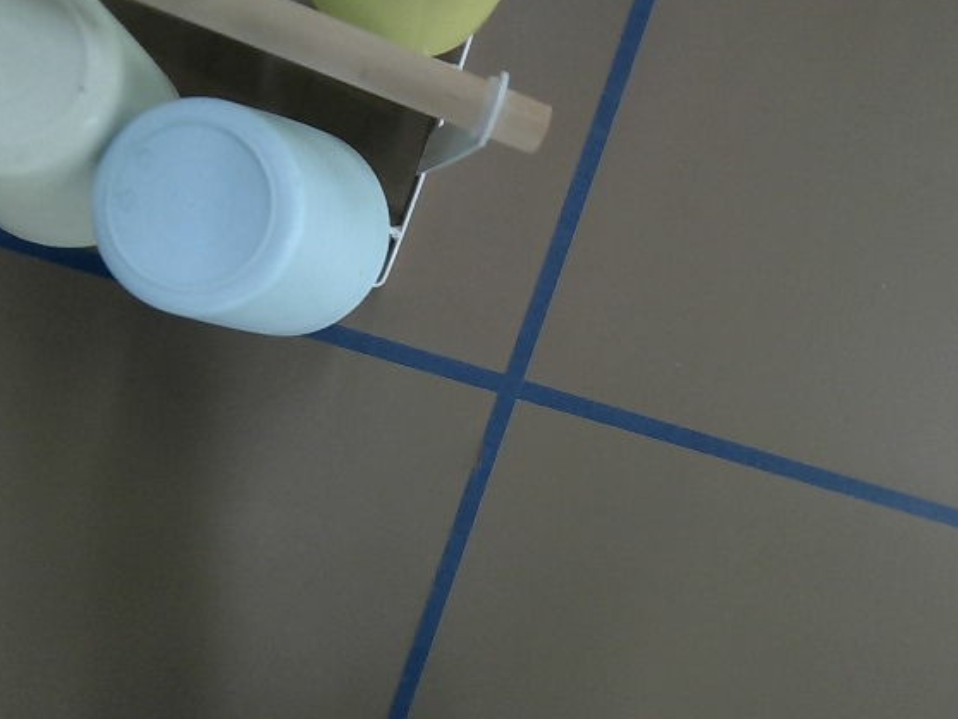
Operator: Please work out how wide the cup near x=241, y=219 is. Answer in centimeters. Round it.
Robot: 6 centimeters.
